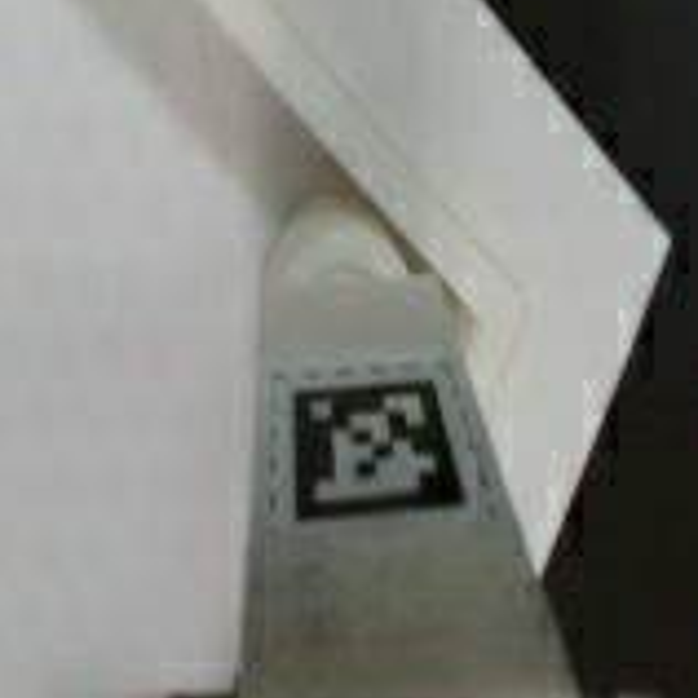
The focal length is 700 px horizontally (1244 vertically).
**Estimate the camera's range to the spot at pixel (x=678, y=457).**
17.4 cm or so.

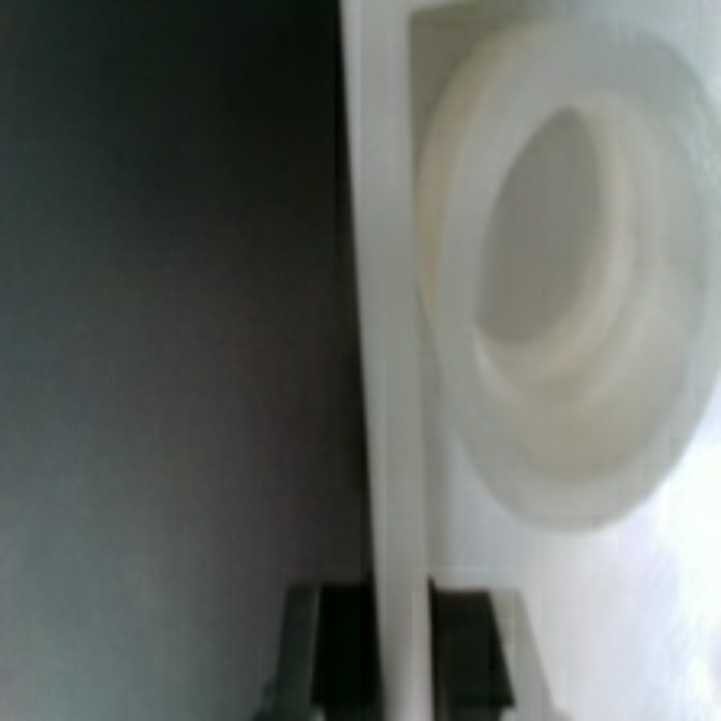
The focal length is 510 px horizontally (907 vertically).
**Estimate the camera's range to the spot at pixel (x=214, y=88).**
8.3 cm or so.

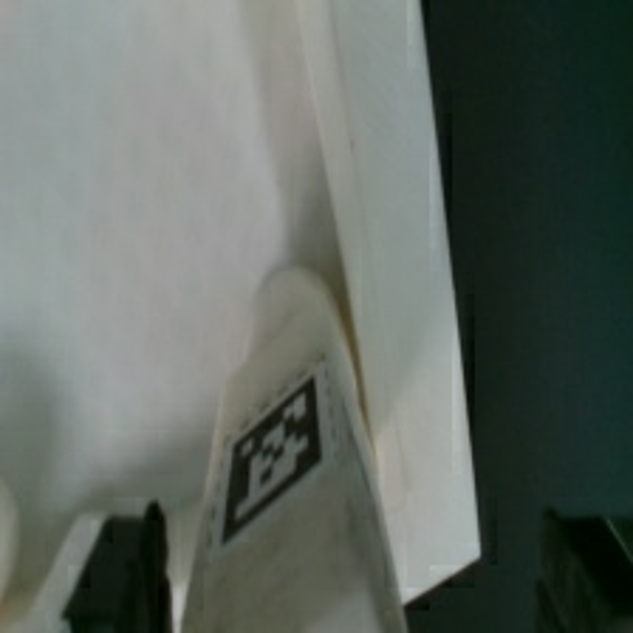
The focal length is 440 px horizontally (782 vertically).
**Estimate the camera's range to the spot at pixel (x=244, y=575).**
7.3 cm or so.

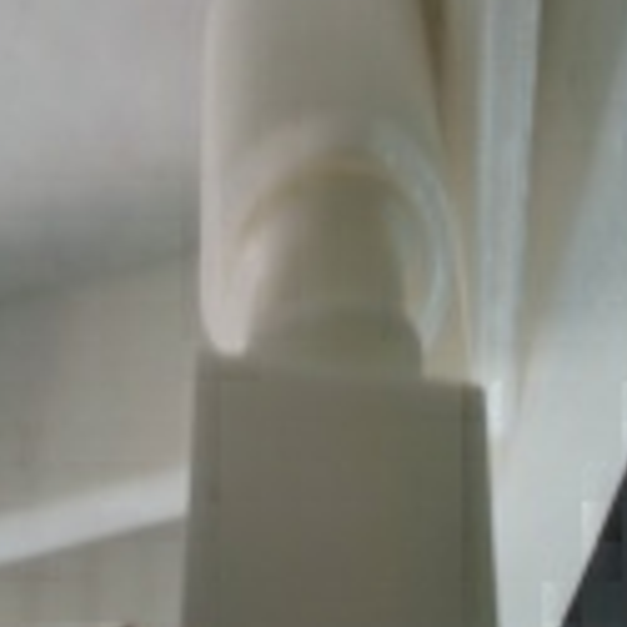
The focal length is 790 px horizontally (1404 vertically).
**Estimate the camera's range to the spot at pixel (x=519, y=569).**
14.1 cm or so.

